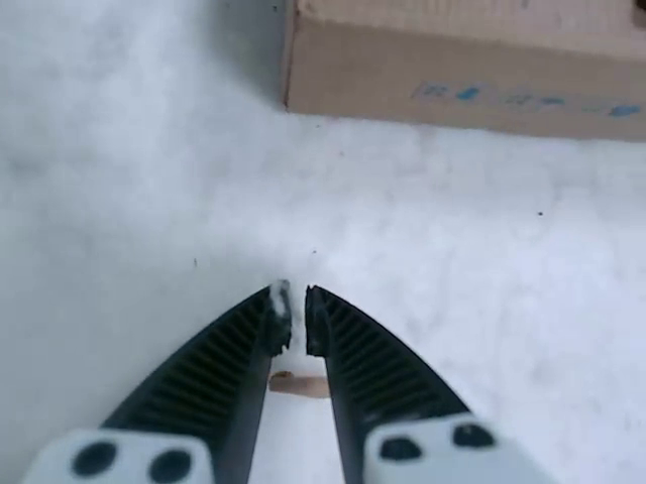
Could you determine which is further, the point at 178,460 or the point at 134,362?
the point at 134,362

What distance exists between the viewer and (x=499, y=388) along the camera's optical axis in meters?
0.179

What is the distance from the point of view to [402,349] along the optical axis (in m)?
0.107

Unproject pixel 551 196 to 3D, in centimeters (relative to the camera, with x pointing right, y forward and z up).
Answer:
(9.3, 19.2, 1.9)

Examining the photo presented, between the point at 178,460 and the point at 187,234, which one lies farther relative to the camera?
the point at 187,234

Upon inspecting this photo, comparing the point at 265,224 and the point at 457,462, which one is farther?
the point at 265,224

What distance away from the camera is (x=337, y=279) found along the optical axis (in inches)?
6.81

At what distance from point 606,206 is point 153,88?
19.0 centimetres

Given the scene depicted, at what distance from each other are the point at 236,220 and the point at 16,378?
90mm

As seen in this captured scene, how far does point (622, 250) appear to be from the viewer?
0.639 feet

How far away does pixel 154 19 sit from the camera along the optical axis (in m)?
0.173

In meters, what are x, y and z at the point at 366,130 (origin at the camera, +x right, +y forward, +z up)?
(0.014, 0.182, 0.045)

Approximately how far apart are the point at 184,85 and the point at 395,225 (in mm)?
97

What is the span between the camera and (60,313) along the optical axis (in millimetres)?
156

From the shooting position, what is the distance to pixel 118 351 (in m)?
0.157

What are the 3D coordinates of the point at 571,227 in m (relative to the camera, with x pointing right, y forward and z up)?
(0.101, 0.192, 0.006)

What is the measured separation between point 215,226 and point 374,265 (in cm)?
6.2

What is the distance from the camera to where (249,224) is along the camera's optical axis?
0.171 m

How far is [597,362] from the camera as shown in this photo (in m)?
0.187

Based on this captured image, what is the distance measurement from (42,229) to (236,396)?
0.108 meters

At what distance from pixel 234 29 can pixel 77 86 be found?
6.2cm
